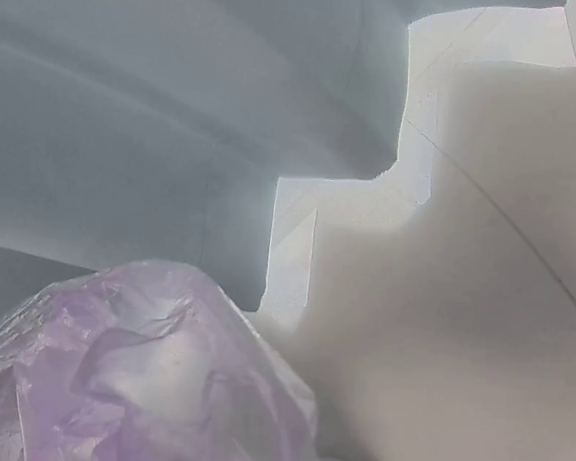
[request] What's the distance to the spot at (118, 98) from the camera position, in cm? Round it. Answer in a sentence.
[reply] Relative to the camera, the spot at (118, 98) sits at a depth of 25 centimeters.
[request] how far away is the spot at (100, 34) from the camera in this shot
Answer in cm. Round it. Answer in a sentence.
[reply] The camera sees the spot at (100, 34) at a depth of 19 centimeters.
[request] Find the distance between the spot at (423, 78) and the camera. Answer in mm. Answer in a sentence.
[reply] Along the camera's viewing axis, the spot at (423, 78) is 356 millimeters out.
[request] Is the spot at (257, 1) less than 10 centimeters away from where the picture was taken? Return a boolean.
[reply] false
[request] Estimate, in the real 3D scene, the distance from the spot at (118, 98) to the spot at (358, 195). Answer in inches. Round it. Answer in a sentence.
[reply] The spot at (118, 98) and the spot at (358, 195) sit about 9 inches from each other.
